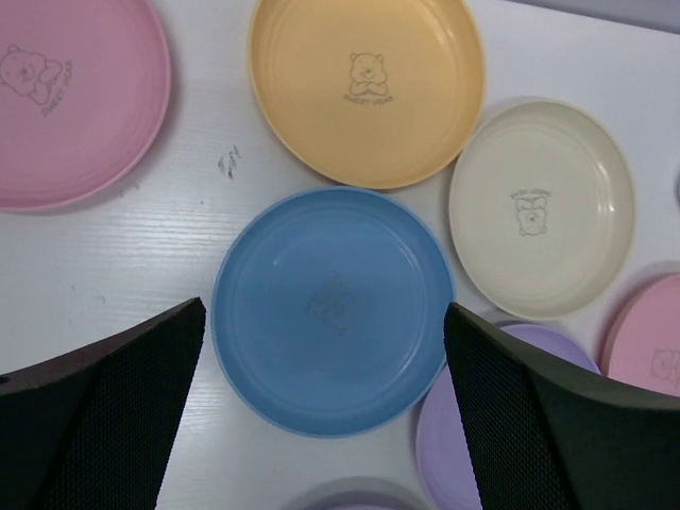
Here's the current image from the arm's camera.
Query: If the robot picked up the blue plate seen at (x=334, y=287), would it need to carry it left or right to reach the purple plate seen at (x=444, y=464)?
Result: Right
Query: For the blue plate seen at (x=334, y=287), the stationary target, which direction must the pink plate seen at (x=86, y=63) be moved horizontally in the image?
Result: Right
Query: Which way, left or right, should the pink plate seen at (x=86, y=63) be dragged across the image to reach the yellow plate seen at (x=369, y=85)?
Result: Right
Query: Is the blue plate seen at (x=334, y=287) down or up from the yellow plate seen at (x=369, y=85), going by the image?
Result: Down
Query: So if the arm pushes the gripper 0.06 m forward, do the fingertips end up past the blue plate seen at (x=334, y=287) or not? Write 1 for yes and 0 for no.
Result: 0
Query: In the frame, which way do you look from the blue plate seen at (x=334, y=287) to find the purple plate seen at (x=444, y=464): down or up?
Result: Down
